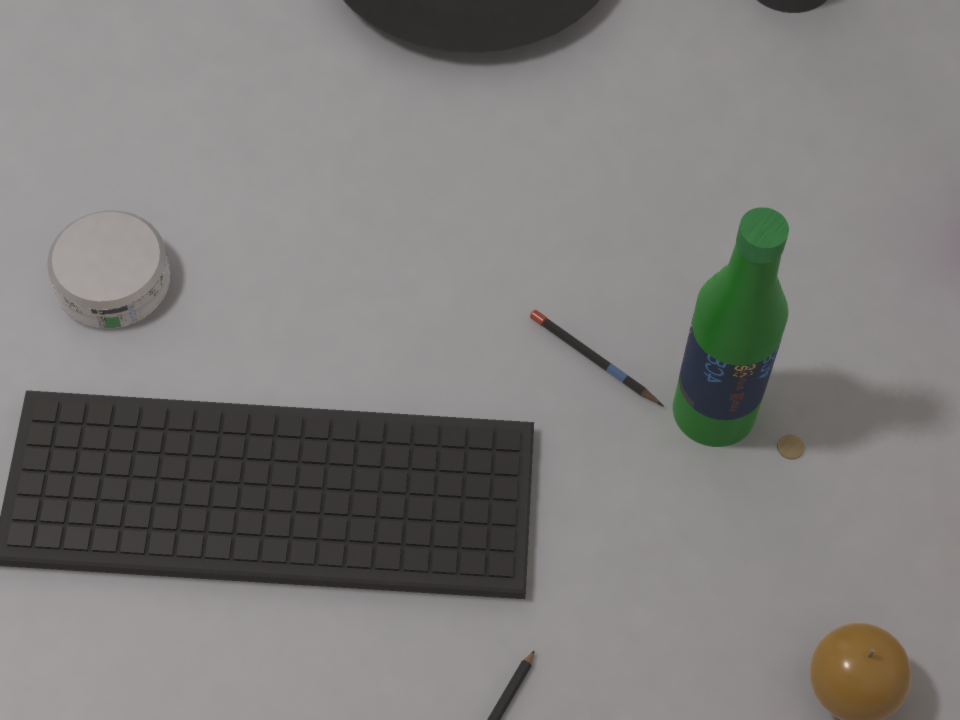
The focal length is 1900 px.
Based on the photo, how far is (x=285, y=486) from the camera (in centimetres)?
129.7

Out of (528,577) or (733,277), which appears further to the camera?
(528,577)

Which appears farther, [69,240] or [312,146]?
[312,146]

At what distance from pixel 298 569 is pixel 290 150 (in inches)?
14.06

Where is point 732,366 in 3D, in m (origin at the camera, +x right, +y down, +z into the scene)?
(0.165, 0.004, 1.240)

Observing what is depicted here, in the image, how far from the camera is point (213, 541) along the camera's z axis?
1273 mm

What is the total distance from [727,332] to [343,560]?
298 millimetres

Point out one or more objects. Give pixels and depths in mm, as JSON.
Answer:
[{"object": "bottle", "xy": [734, 336], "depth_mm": 1214}, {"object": "pencil", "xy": [593, 356], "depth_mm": 1364}]

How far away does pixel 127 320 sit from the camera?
4.479 feet

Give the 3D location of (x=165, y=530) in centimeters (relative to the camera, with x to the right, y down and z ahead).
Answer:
(-21.2, 11.5, 127.9)

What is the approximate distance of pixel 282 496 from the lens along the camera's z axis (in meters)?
1.291

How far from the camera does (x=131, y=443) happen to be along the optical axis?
1.309 metres

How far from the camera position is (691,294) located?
4.597 feet

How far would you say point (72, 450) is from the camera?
130.8 cm

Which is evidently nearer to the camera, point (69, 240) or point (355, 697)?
point (355, 697)

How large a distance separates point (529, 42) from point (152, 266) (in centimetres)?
35.4

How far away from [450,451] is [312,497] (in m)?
0.100

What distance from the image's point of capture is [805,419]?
135.0 cm
